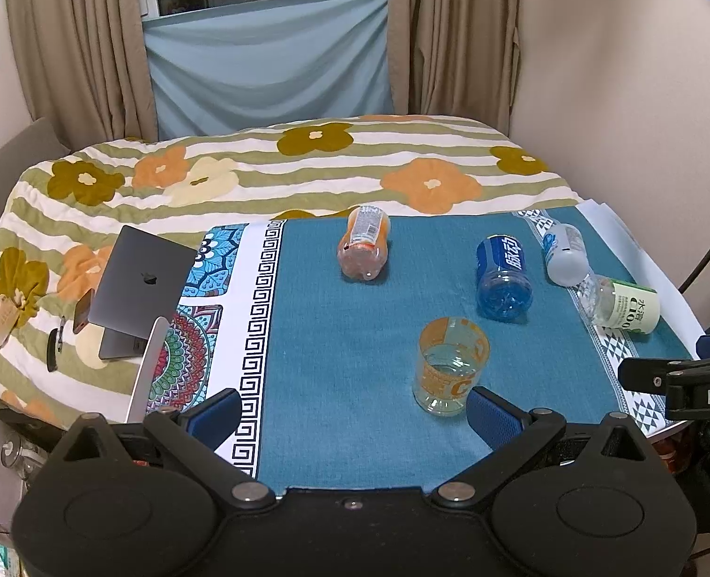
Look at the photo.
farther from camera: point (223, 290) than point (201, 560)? Yes.
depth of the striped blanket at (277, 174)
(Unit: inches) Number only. 39.5
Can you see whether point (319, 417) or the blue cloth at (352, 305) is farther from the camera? blue cloth at (352, 305)
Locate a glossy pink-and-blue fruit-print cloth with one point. No glossy pink-and-blue fruit-print cloth visible.
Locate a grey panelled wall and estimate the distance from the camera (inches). Not in frame.
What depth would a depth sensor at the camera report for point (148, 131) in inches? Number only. 53.1
